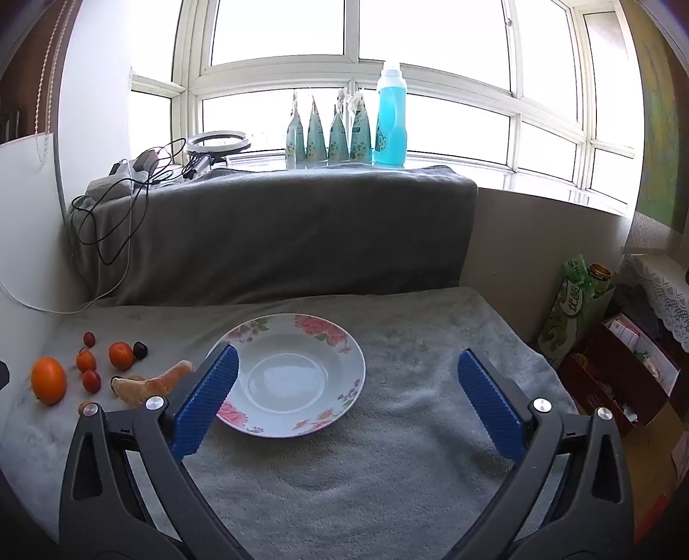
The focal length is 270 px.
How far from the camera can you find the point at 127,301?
1.305 feet

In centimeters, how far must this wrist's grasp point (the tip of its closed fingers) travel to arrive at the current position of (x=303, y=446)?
15.6

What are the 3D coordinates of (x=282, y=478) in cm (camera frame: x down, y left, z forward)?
(18.0, 5.5, 17.5)

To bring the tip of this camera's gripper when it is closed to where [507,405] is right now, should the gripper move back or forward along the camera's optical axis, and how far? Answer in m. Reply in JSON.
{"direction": "back", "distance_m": 0.064}

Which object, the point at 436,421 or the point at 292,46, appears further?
the point at 292,46

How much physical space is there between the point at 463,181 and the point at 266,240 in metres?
0.346

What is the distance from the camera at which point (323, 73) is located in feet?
2.834

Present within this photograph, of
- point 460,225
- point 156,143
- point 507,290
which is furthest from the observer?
point 156,143

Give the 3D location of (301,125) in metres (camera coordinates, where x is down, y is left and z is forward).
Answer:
(-0.425, 0.130, 0.681)

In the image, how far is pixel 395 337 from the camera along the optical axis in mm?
352

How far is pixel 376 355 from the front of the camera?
0.323 meters

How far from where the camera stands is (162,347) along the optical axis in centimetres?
30.8

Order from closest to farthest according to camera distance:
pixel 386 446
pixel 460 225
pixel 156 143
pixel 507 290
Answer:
1. pixel 386 446
2. pixel 460 225
3. pixel 507 290
4. pixel 156 143

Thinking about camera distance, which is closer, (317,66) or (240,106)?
(317,66)

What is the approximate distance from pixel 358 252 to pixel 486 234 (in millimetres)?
258

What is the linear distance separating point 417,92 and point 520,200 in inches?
33.99

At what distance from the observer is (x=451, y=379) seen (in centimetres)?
27.4

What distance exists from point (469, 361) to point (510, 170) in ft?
4.850

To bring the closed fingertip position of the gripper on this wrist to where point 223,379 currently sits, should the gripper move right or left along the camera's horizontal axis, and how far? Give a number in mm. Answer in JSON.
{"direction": "left", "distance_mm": 50}

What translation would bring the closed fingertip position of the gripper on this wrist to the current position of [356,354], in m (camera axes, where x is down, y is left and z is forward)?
(0.055, -0.010, 0.158)

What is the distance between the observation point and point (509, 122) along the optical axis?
1.069 m

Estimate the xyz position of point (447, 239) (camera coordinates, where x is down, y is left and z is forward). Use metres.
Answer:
(-0.056, -0.177, 0.437)

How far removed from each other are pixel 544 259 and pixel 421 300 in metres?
0.370

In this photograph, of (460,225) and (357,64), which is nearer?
(460,225)

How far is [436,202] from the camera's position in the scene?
409 mm

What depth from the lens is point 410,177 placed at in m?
0.398

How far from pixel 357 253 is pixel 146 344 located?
14.68 inches
